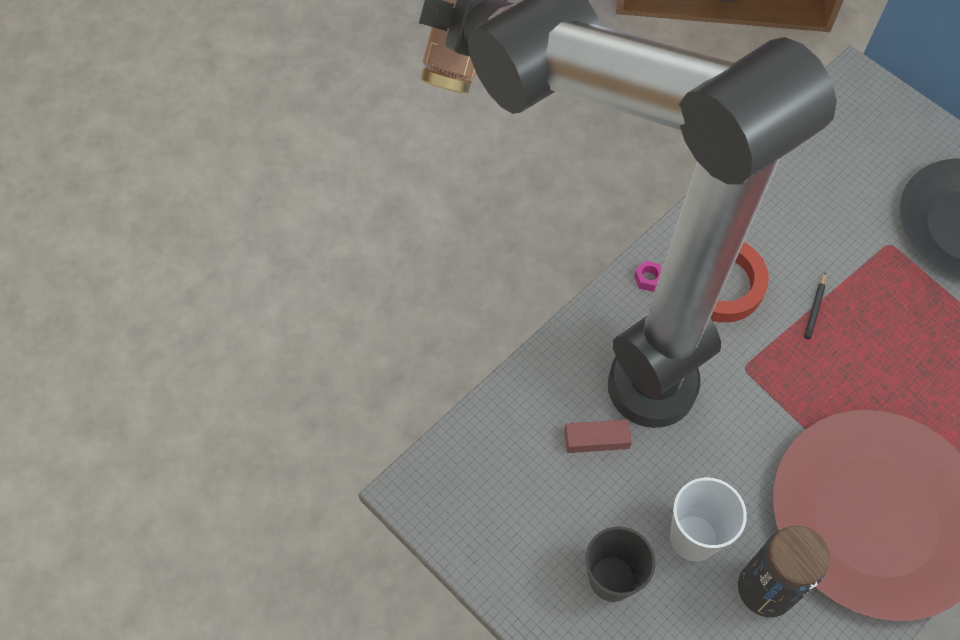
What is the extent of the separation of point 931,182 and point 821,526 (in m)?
0.505

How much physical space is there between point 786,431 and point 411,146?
1426 millimetres

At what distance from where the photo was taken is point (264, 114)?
8.500 ft

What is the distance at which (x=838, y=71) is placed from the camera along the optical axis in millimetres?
1578

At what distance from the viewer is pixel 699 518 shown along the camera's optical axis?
4.198ft

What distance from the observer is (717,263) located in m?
1.025

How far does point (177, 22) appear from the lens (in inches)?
106.78

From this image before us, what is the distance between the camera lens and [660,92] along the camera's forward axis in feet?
2.894

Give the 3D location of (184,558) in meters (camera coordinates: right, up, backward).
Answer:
(-0.555, -0.448, -2.122)

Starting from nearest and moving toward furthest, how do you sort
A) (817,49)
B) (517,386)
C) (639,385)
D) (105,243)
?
(639,385) → (517,386) → (105,243) → (817,49)

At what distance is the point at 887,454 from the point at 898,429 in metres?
0.032

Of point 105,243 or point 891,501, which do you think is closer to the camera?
point 891,501

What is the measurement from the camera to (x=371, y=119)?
2.587m

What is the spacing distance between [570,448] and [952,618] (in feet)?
3.825

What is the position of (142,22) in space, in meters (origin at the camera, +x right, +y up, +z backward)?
(-0.810, 0.714, -2.711)

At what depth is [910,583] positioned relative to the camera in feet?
4.079

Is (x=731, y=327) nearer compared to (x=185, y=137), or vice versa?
(x=731, y=327)

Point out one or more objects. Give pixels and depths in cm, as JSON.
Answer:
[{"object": "jar", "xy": [783, 571], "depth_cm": 110.9}]
